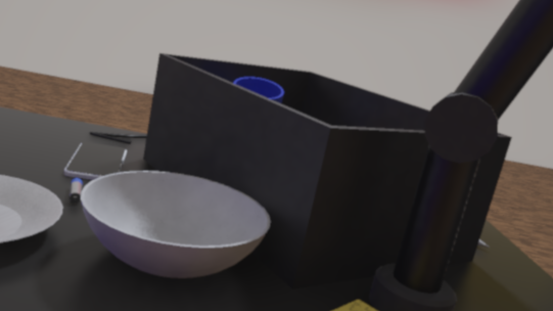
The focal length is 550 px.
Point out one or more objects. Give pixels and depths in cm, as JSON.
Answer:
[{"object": "phone", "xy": [95, 161], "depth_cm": 78.3}]

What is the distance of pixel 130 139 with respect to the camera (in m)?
0.955

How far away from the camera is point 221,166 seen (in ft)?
2.223

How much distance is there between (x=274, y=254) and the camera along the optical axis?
59.0cm

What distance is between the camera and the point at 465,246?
725mm

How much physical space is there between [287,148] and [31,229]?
26.9cm

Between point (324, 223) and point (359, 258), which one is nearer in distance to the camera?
point (324, 223)

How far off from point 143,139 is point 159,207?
36.6 centimetres

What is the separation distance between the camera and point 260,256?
610 millimetres

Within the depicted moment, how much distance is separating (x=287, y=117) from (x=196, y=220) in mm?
165

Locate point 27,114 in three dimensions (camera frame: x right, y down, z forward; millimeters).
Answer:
(-454, -75, 974)

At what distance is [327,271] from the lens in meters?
0.587

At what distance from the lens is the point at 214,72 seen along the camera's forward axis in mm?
882

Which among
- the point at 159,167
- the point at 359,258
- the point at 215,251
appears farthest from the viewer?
the point at 159,167

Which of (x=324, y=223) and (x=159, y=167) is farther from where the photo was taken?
(x=159, y=167)

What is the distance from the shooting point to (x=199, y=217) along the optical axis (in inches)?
25.00

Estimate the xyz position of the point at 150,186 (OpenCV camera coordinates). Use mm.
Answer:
(-146, 36, 633)

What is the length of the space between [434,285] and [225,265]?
7.93 inches
